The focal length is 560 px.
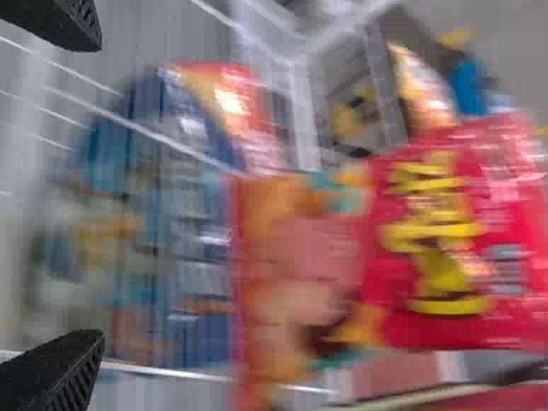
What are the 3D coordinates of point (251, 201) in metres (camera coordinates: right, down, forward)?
(-0.016, -0.003, 0.402)

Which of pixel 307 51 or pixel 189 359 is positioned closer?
pixel 189 359

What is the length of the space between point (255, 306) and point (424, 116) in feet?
3.173

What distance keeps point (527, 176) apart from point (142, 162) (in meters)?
0.306

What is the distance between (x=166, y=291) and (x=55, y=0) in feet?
1.096

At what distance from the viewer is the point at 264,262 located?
0.368 metres

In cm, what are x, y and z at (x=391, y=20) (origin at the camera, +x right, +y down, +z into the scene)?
(33.0, -52.1, 152.9)

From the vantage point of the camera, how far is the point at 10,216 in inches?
11.57

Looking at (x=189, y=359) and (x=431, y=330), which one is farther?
(x=189, y=359)

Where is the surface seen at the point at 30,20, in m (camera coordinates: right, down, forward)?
(-0.058, -0.044, 0.137)

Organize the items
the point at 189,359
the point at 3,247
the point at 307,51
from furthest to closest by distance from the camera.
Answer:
the point at 307,51
the point at 189,359
the point at 3,247

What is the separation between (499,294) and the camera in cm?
30.1

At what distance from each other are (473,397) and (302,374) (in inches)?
4.17

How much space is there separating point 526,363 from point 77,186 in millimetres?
394

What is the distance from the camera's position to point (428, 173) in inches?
13.74

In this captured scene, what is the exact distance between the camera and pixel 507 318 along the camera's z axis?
29.7 centimetres

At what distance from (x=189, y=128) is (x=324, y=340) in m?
0.230

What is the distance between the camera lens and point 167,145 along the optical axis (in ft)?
1.559

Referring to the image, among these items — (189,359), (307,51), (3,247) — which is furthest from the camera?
(307,51)

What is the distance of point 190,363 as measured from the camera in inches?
16.63

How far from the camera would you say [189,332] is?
1.408 ft

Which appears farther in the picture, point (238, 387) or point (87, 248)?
point (87, 248)

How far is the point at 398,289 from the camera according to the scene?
12.62 inches
